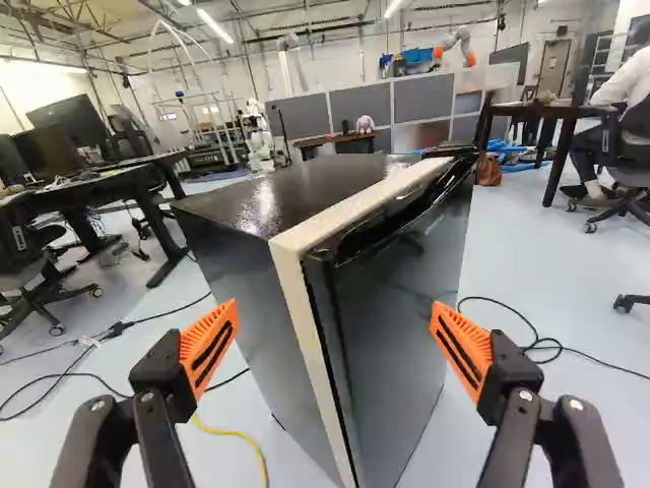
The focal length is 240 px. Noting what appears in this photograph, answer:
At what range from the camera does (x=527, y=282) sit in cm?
129.6

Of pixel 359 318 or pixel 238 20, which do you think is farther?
pixel 238 20

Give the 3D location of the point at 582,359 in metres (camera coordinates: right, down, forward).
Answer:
(0.939, 0.402, 0.895)

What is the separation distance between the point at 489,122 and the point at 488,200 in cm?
97.1

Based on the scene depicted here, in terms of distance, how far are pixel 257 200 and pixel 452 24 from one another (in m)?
9.890

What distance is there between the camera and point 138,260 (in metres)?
2.186

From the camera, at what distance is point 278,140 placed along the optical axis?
323.1cm

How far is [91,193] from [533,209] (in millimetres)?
2975

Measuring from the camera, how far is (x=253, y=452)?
0.758 metres

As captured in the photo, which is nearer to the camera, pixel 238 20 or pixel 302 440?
pixel 302 440

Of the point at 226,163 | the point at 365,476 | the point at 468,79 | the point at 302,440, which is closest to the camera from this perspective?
the point at 365,476

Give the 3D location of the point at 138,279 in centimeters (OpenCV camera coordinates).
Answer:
(-153.4, 20.0, 188.0)

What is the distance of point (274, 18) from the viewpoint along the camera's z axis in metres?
6.481

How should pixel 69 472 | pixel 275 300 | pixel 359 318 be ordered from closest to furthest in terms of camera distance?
pixel 69 472, pixel 359 318, pixel 275 300

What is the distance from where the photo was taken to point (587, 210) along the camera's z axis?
1.894 meters

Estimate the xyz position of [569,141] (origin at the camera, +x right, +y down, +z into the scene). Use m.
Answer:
(1.717, -0.818, 1.733)

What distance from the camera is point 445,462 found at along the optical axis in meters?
0.677

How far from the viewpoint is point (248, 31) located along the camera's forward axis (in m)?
6.481

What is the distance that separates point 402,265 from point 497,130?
4.435m

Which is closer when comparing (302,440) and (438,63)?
(302,440)

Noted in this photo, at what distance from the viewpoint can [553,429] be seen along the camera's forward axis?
100 millimetres

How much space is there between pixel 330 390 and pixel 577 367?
3.517 feet

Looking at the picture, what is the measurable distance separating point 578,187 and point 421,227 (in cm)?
266.8
